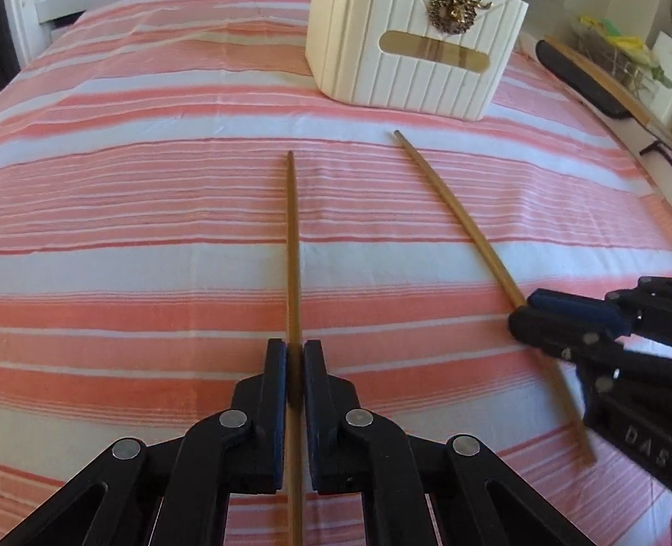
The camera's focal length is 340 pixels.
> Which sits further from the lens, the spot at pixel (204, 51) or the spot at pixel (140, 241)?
the spot at pixel (204, 51)
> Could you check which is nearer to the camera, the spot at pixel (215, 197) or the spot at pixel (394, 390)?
the spot at pixel (394, 390)
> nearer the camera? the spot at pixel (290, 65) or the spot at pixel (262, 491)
the spot at pixel (262, 491)
